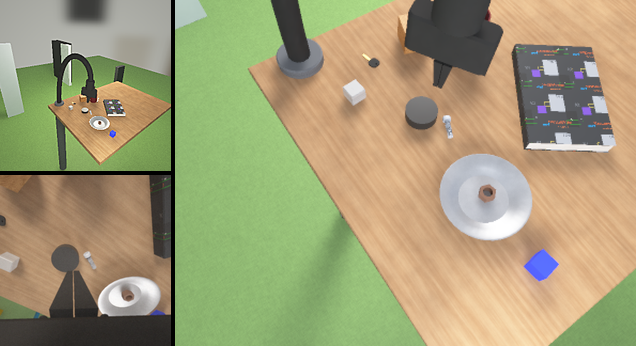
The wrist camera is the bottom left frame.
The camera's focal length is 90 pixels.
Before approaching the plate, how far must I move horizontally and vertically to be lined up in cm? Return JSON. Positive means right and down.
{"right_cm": 18.0, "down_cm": 15.7}
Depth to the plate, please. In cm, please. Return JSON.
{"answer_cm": 25.4}
